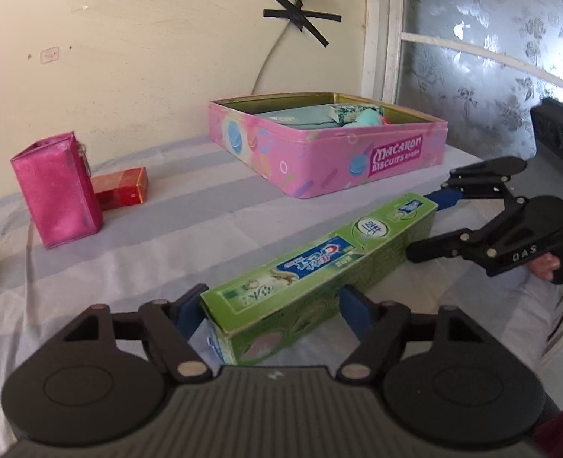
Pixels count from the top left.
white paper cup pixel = Not in view.
the long green toothpaste box at 317,260 range from camera = 0.152 m.
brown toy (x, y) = Brown toy not visible.
pixel of the shiny pink pouch = 57,193
direct distance point 349,118–the red box at 122,188 = 0.322 m.
farthest of the open pink biscuit tin at 328,159 and point 394,50 = Point 394,50.
